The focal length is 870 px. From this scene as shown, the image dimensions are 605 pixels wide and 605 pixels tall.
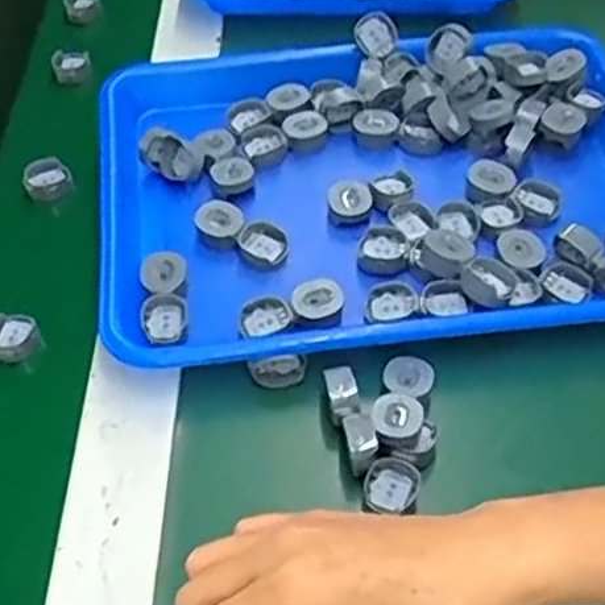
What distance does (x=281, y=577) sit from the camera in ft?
1.033

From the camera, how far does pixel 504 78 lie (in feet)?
1.861

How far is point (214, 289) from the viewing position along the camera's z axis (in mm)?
488

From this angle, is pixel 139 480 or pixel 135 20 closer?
pixel 139 480

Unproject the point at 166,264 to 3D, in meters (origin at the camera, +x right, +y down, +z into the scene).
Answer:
(-0.075, -0.021, 0.486)

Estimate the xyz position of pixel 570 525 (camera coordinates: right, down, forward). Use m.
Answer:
(0.103, 0.086, 0.332)

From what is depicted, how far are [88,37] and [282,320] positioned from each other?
13.63 inches

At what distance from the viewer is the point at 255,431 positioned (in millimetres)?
447

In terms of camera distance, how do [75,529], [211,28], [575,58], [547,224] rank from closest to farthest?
[75,529] → [547,224] → [575,58] → [211,28]

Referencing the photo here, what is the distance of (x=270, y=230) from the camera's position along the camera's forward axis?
1.644 ft

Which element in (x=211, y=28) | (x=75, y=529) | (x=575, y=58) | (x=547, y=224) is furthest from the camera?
(x=211, y=28)

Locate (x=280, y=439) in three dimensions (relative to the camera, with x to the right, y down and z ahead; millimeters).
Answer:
(-12, 71, 446)

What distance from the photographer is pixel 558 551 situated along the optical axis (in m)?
0.325

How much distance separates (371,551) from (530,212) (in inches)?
10.39

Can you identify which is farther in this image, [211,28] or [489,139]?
[211,28]

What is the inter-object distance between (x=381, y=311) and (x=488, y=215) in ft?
0.319

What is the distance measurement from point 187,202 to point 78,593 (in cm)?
24.7

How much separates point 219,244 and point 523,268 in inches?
6.75

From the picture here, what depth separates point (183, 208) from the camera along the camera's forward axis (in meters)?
0.535

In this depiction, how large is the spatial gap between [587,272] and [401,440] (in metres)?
0.154

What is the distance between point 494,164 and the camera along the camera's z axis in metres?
0.524

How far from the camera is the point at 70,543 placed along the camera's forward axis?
404 millimetres

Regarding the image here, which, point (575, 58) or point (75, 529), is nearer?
point (75, 529)
